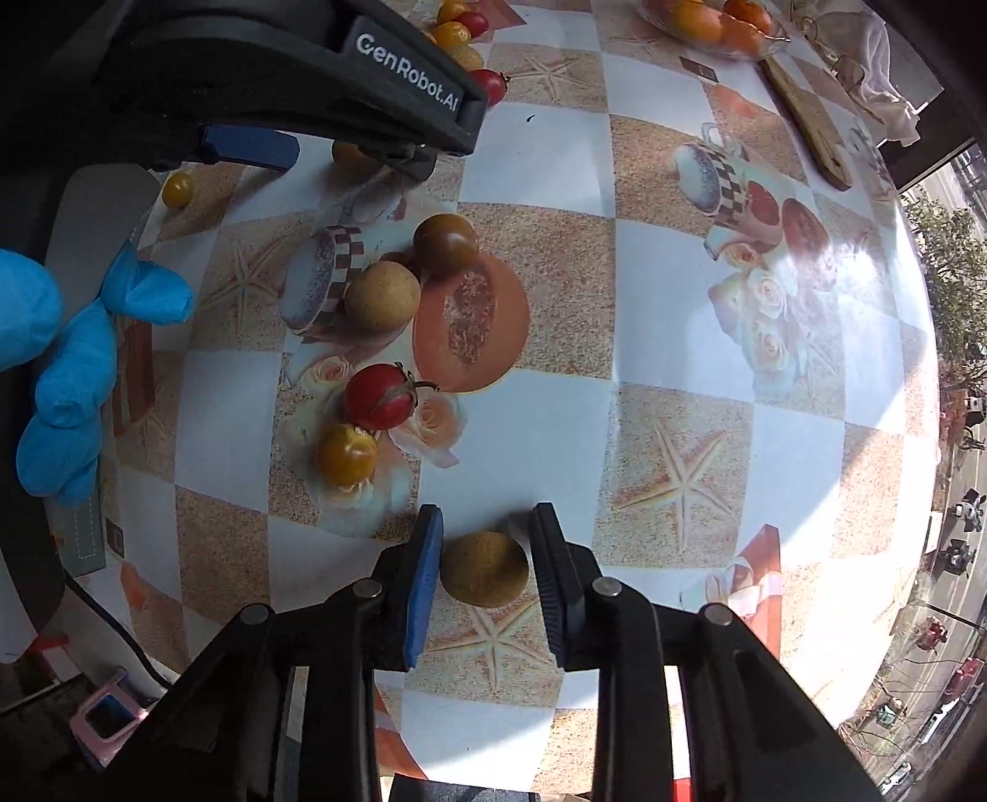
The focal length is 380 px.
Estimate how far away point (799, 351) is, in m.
0.121
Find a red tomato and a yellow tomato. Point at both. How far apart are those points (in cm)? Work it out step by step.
Red tomato: pixel (382, 393), depth ≈ 11.4 cm
Yellow tomato: pixel (347, 449), depth ≈ 11.5 cm
Difference across the image ≈ 2.1 cm
Depth difference = 11.5 - 11.4 = 0.1 cm
Distance = √(difference across the image² + depth difference²) = √(2.1² + 0.1²) = 2.1 cm
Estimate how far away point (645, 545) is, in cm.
12.4
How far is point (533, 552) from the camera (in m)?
0.106
